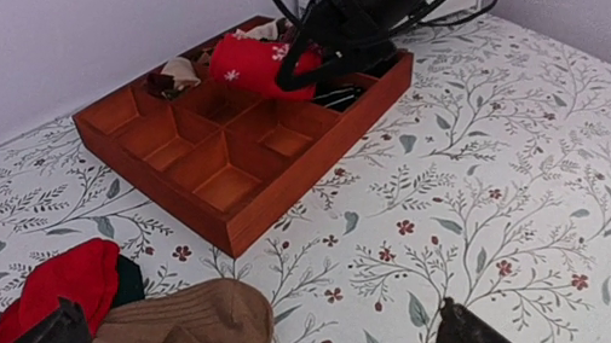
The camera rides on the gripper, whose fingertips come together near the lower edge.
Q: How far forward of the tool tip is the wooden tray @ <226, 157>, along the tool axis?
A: 30.7 cm
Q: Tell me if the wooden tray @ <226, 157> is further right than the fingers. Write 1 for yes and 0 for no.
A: 0
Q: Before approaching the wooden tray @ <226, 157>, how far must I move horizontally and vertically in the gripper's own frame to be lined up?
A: left 3.5 cm, down 12.7 cm
